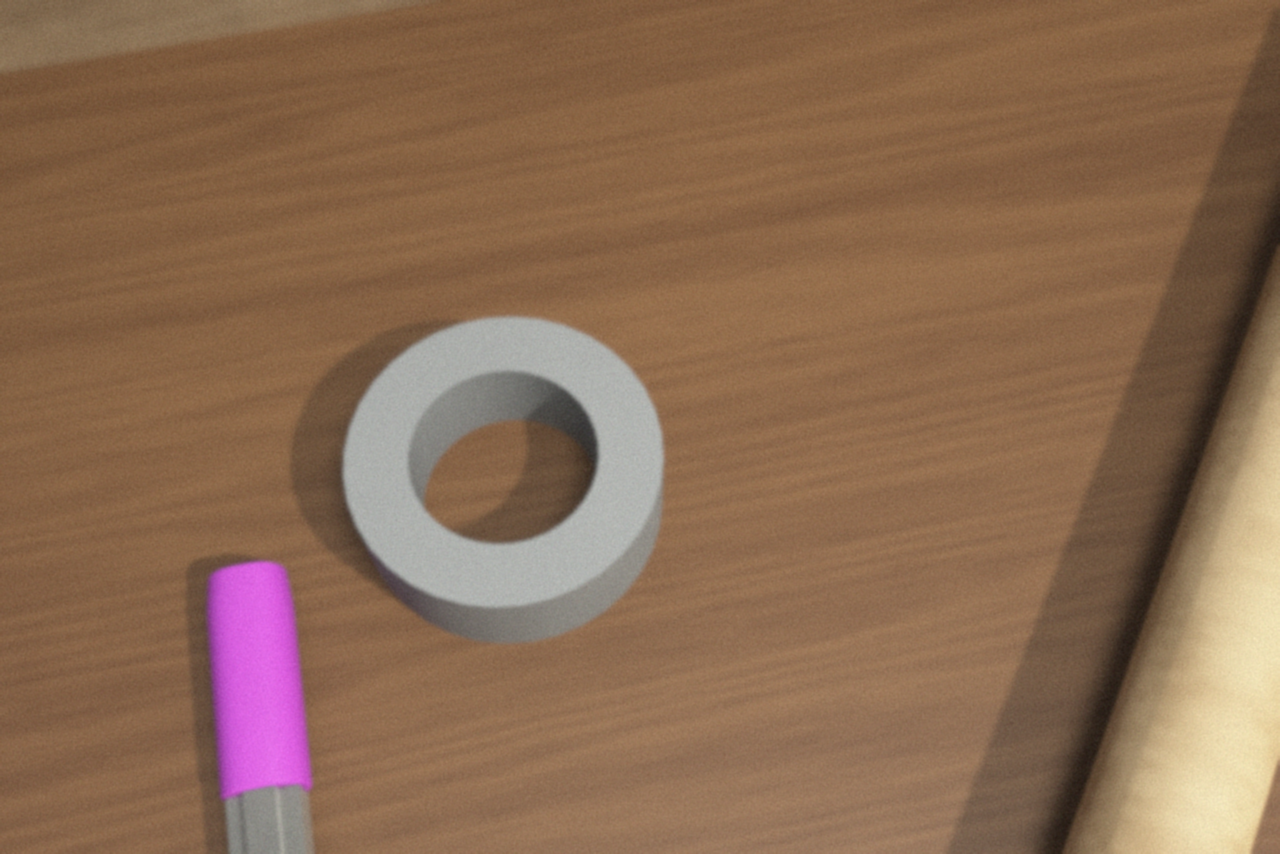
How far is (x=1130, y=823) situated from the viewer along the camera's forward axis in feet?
0.69

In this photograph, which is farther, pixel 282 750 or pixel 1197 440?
pixel 1197 440

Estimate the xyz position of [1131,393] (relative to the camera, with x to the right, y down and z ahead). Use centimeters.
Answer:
(9.1, -0.6, 26.8)

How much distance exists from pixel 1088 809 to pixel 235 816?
5.16 inches

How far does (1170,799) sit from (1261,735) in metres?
0.02

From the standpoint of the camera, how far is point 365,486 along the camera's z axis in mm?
240

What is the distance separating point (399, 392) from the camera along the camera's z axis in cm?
24.7

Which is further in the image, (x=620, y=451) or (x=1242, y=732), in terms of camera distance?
(x=620, y=451)

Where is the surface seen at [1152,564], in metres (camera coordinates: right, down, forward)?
(0.090, 0.024, 0.253)

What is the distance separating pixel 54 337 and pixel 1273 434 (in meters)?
0.22

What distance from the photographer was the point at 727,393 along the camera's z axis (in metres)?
0.27

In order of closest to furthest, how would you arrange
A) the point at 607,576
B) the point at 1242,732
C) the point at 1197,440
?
1. the point at 1242,732
2. the point at 607,576
3. the point at 1197,440

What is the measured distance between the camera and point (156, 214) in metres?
0.29

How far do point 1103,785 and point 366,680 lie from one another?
12.0cm

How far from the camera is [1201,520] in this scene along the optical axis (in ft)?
0.77

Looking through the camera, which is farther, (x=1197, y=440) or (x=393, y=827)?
(x=1197, y=440)

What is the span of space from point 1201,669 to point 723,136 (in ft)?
0.46

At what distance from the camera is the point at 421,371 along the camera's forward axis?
0.25m

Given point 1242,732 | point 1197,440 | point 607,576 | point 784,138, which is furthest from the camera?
point 784,138

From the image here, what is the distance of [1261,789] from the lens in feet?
0.71

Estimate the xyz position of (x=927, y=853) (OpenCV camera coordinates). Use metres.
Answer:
(0.046, 0.068, 0.232)

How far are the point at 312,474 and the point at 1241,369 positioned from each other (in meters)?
0.17

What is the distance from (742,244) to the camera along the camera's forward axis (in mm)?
283
